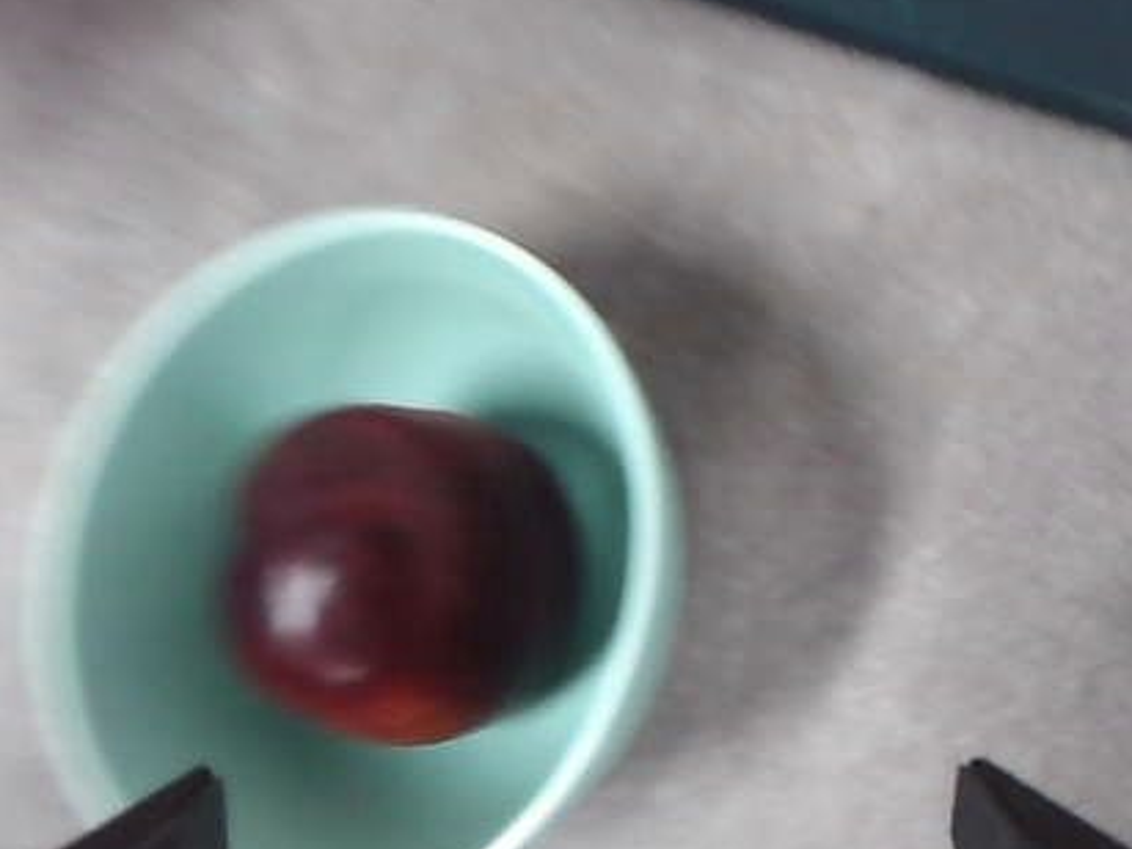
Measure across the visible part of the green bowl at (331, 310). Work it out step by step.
Actual span ≈ 12.4 cm
Opposite edges: (99, 818), (596, 321)
Span in pixels = √((596 - 99)² + (818 - 321)²) = 703 px
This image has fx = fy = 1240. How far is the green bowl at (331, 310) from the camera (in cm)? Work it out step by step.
Depth = focal length · actual span / span in pixels = 1240 · 12.4 / 703 = 21.9 cm
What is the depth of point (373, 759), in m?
0.25
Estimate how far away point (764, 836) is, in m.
0.23
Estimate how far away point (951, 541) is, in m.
0.22
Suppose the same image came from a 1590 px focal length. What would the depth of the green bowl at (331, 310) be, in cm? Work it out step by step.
Depth = focal length · actual span / span in pixels = 1590 · 12.4 / 703 = 28.0 cm
